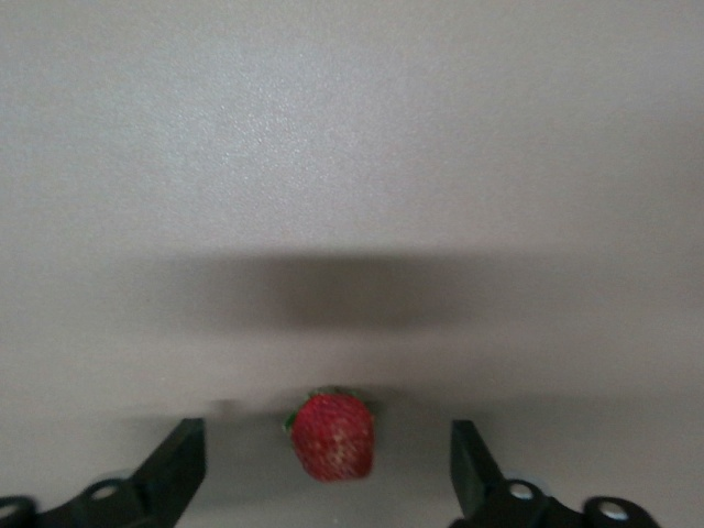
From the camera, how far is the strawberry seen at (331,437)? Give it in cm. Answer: Around 15.2 cm.
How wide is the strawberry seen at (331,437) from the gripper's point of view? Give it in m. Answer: That'd be about 0.032 m.
